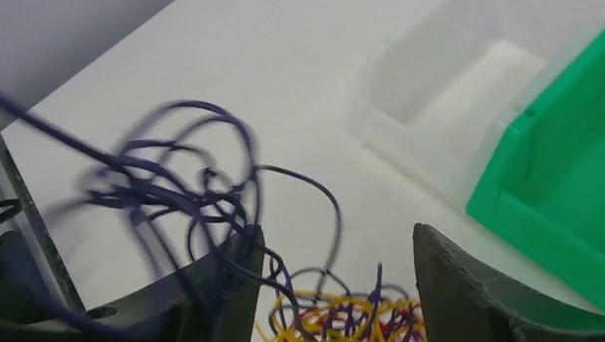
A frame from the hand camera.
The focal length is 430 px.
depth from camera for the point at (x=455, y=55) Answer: Close to 37.3 cm.
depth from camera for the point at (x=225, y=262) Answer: Close to 10.6 cm.
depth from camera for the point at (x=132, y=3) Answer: Close to 61.3 cm.
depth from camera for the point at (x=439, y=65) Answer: Close to 36.5 cm.
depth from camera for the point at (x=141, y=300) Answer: Close to 8.4 cm.
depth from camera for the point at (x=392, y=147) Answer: Close to 32.5 cm.
